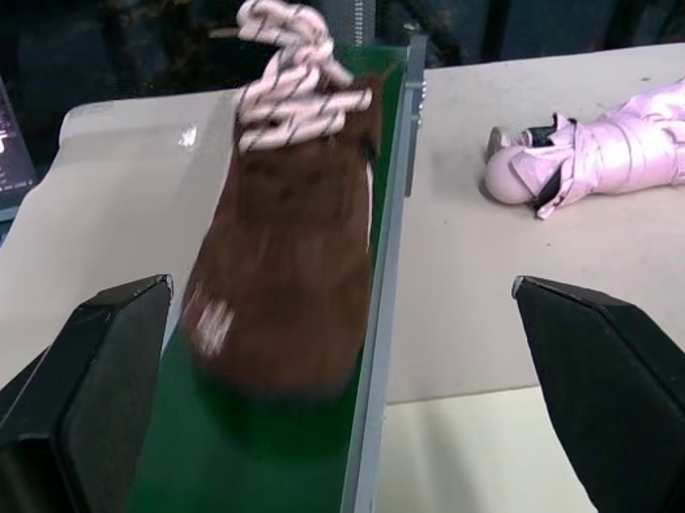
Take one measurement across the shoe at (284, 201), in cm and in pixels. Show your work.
Real size ≈ 6.1 cm
Opposite edges: (222, 189), (370, 218)
Size in the image = √((370 − 222)² + (218 − 189)²) = 151 px
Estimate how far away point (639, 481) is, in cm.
6.8
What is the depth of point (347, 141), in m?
0.194
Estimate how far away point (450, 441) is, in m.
0.241
